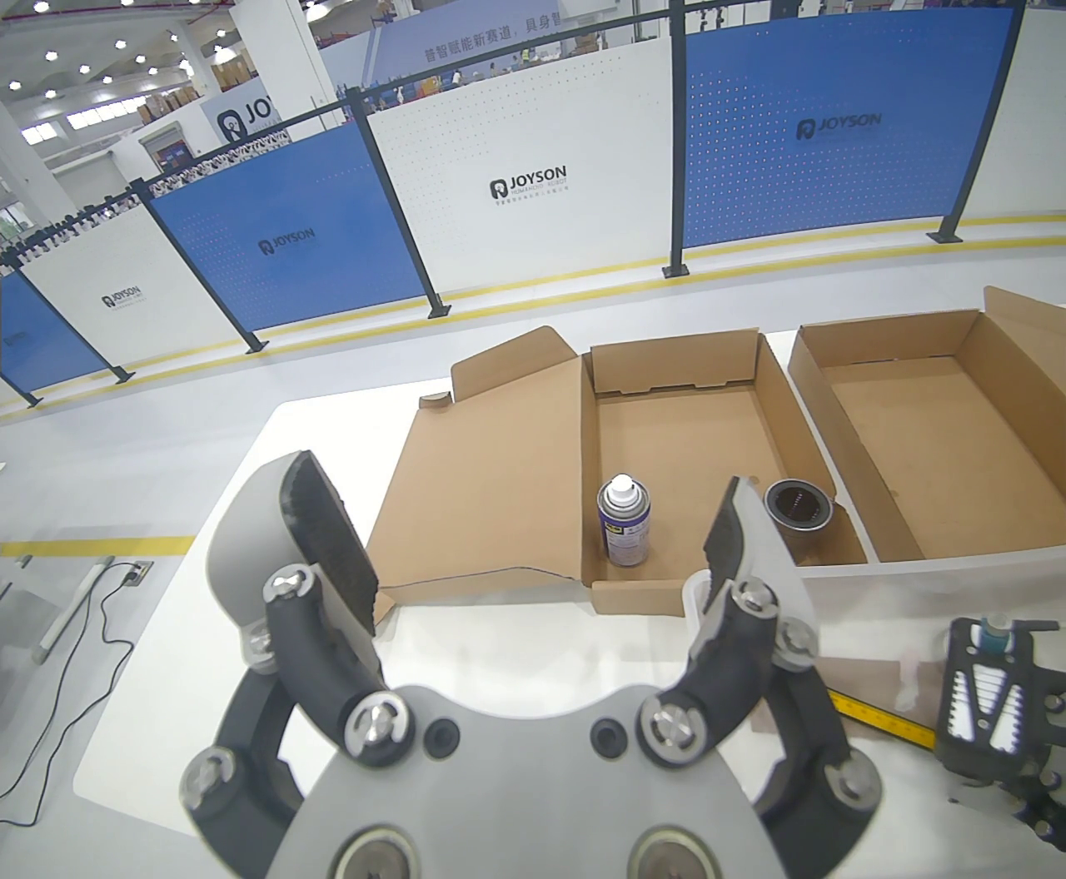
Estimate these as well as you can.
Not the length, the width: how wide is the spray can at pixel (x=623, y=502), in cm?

Approximately 3.9 cm

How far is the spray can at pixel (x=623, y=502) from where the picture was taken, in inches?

Approximately 12.7 in

